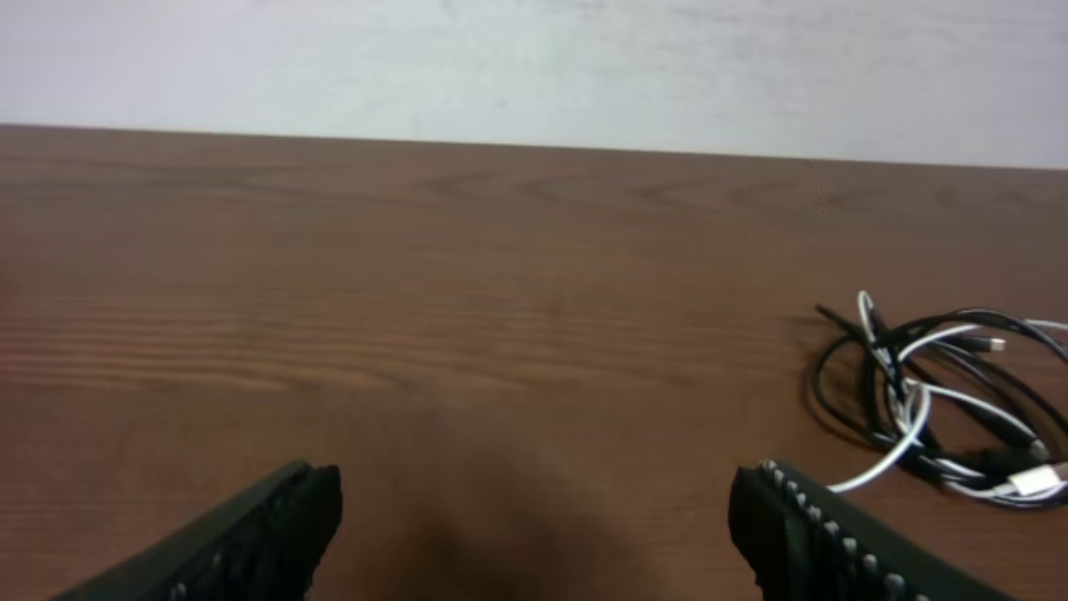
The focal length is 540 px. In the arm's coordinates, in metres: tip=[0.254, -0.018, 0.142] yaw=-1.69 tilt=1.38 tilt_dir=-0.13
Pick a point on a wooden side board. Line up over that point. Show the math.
Wooden side board: at (506, 326)
Where the gripper would land: below the picture
Error right in the picture: about -0.008 m
Error up in the picture: about 0.218 m
Picture right, in the arm's axes = (cos(yaw), sin(yaw)) = (cos(-1.69), sin(-1.69)) = (-0.119, -0.993)
Picture up, in the arm's axes = (-sin(yaw), cos(yaw)) = (0.993, -0.119)
Move = error right * picture right + error up * picture up = -0.008 * (-0.119, -0.993) + 0.218 * (0.993, -0.119) = (0.217, -0.018) m
New position = tip + move = (0.254, -0.018) + (0.217, -0.018) = (0.471, -0.036) m
Length of the move = sqrt(0.217^2 + (-0.018)^2) = 0.218 m
Lined up already (within 0.02 m)? 0.218 >= 0.02, so no
